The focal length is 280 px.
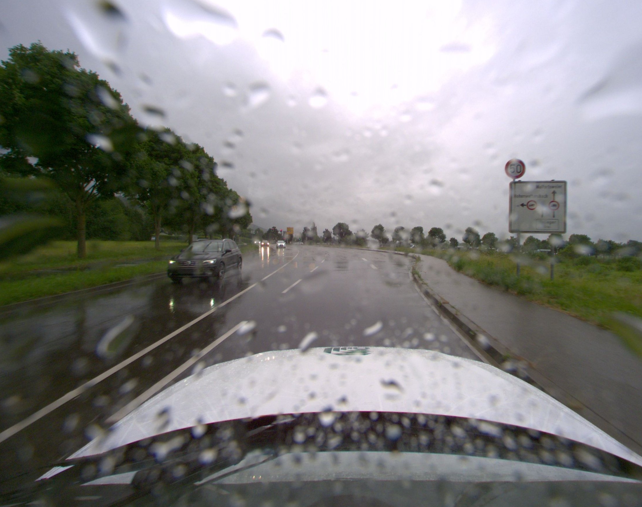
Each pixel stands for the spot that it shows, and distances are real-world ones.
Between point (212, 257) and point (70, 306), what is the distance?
4.25m

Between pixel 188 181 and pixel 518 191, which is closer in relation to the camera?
pixel 518 191

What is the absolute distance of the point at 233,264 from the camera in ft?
42.0

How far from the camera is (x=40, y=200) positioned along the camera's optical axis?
175 ft

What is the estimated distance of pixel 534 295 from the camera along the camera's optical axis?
6.13 meters

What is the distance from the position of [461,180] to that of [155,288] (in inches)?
521

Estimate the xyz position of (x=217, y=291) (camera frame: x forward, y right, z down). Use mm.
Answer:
(11650, -4056, 1475)

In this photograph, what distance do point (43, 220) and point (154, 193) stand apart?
4006 centimetres

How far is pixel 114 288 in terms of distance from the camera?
1022 cm

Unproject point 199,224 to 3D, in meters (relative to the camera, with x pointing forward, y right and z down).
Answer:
(40.03, -16.45, -3.97)

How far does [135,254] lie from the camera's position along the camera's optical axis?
23.0 metres

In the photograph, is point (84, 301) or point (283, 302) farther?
point (84, 301)

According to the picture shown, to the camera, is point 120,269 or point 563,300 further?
point 120,269

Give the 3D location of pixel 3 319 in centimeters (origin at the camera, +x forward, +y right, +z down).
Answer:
(701, -707, 144)

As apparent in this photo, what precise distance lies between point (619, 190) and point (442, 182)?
4379 mm

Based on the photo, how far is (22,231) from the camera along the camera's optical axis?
46536 millimetres

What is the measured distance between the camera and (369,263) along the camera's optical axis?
61.1 ft

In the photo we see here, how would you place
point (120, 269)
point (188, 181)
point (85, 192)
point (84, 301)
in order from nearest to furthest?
point (84, 301), point (120, 269), point (85, 192), point (188, 181)

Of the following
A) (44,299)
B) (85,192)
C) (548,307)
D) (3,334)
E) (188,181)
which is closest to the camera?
(548,307)

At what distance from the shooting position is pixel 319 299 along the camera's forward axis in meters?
7.53

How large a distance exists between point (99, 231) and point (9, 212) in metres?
24.8

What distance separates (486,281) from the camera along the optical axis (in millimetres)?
8427

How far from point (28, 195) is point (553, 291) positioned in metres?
71.1
